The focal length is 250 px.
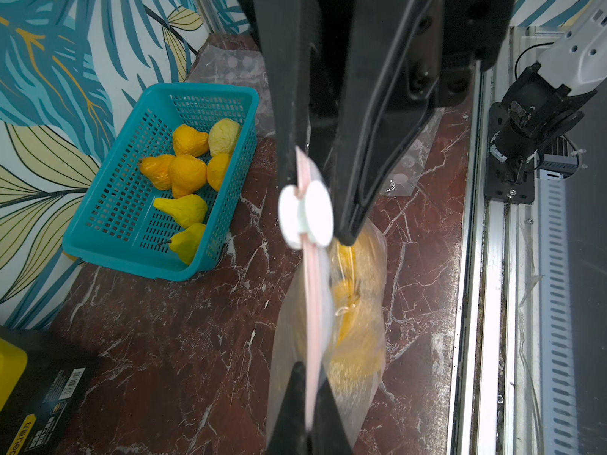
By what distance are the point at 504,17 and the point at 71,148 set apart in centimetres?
67.5

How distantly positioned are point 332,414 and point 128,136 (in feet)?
1.964

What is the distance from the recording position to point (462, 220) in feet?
1.426

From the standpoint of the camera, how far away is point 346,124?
75mm

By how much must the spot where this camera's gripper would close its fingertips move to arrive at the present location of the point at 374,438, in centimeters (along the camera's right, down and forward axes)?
(9.7, 22.3, 25.6)

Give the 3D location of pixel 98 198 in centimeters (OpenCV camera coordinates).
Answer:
(-37.2, -4.9, 46.8)

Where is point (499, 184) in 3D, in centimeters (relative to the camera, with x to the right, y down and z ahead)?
(34.2, -7.1, 43.9)

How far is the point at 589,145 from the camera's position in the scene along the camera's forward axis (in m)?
0.437

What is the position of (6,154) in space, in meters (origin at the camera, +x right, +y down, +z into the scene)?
(-0.484, -0.111, 0.422)

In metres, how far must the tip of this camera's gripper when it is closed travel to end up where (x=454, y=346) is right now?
0.374

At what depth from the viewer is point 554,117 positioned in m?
0.337

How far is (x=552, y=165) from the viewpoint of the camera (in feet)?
1.440

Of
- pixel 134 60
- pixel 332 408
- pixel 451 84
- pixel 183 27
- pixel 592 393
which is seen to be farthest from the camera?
pixel 183 27

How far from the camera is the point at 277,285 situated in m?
0.451

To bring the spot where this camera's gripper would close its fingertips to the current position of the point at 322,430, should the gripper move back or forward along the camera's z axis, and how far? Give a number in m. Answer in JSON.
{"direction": "back", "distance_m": 0.032}

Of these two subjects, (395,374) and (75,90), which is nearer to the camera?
(395,374)

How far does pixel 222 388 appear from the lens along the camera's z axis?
1.337 feet

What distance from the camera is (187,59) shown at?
28.34 inches

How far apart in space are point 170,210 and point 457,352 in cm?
51.8

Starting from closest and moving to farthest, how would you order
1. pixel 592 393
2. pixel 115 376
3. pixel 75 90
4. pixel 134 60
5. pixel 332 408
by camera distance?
pixel 332 408, pixel 592 393, pixel 115 376, pixel 75 90, pixel 134 60

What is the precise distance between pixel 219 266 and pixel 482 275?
44.9 cm

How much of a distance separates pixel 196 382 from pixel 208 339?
0.201 feet

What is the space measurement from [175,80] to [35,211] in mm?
440

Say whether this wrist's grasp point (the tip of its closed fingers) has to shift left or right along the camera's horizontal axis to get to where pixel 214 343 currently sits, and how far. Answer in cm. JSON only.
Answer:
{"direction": "left", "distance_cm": 15.3}

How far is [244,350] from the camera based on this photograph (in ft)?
1.385

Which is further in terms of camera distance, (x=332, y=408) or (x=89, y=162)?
(x=89, y=162)
